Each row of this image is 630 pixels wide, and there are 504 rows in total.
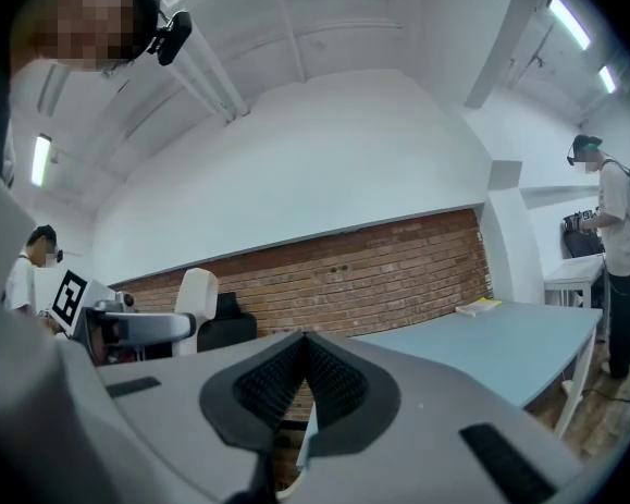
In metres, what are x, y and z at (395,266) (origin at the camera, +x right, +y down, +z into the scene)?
(0.513, 0.089, 0.988)

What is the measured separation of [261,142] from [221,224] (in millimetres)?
739

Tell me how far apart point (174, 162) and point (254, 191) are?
1.25 m

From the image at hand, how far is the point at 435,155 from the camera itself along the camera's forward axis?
91.1 cm

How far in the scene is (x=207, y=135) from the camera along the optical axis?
1293mm

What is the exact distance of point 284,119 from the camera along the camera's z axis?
3.791ft

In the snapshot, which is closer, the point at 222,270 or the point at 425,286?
the point at 425,286

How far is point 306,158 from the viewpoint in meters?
1.05

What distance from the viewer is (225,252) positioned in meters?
1.03

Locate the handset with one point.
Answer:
(197,296)

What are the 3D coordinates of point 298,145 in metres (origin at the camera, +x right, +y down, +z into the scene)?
(-0.115, -0.785, 1.082)

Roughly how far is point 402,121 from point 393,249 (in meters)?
1.00

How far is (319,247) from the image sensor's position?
1080 mm

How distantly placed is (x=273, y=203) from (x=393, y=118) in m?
1.14

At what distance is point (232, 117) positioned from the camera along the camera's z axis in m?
1.26

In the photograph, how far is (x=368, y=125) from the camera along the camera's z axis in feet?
3.37

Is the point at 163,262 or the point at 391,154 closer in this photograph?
the point at 391,154

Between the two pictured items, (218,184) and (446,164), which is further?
(218,184)
